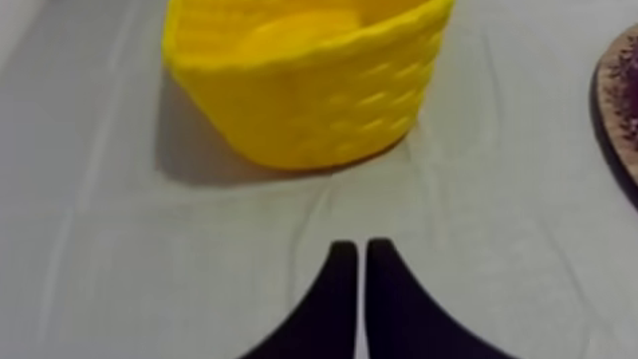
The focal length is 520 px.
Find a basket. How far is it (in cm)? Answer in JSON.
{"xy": [306, 56], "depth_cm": 27.1}
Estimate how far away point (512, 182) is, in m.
0.344
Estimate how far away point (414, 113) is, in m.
0.358
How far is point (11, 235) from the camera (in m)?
0.353
